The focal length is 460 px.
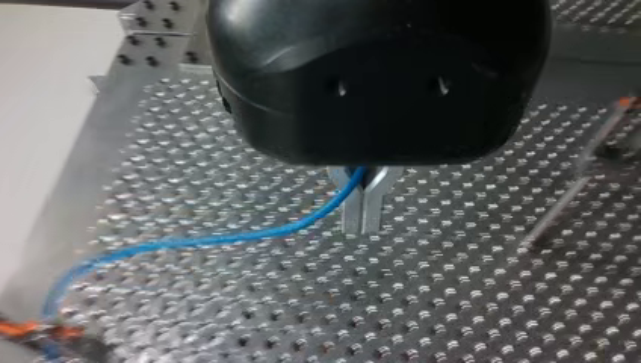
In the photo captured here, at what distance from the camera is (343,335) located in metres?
0.337

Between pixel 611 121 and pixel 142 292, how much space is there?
13.09 inches

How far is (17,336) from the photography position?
0.181m

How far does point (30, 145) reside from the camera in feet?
1.467

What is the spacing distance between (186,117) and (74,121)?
119 mm

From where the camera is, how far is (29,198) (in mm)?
415

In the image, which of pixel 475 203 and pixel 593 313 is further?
pixel 475 203

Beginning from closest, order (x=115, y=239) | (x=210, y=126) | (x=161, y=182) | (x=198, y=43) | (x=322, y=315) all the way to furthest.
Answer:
(x=322, y=315) < (x=115, y=239) < (x=161, y=182) < (x=210, y=126) < (x=198, y=43)

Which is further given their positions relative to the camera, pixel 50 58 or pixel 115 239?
pixel 50 58

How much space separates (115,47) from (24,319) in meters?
0.329

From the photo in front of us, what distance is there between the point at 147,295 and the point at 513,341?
274 mm

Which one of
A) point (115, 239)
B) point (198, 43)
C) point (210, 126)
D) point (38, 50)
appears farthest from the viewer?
point (38, 50)

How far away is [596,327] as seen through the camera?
0.342m

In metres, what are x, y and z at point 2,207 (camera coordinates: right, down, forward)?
(-0.287, 0.014, 0.411)

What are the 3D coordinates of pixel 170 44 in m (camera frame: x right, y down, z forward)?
(-0.167, -0.160, 0.500)

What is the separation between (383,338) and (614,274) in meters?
0.193

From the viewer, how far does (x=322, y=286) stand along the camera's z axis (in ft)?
1.166

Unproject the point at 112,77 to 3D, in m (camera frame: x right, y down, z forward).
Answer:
(-0.217, -0.117, 0.472)

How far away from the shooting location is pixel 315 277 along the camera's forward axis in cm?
35.9

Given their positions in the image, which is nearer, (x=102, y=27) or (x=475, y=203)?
(x=475, y=203)

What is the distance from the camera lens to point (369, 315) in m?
0.345

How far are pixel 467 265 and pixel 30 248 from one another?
350 millimetres

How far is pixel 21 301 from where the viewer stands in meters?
0.347
